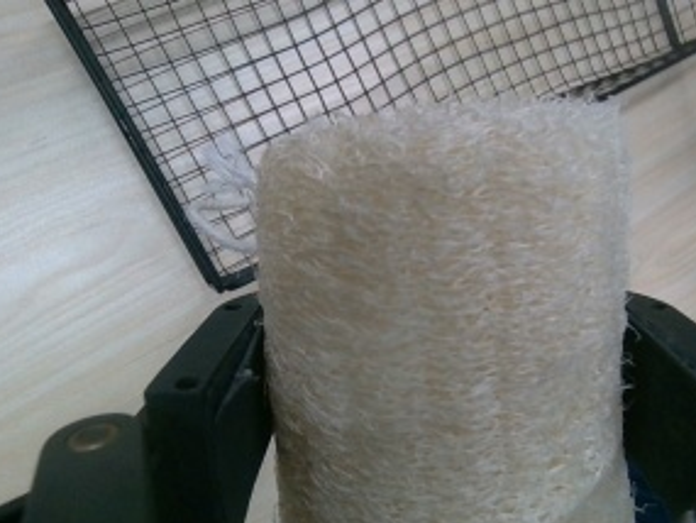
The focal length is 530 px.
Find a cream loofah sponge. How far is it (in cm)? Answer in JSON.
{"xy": [445, 355], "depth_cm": 6.7}
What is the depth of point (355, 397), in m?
0.07
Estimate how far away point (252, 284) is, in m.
0.28
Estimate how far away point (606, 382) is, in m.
0.07
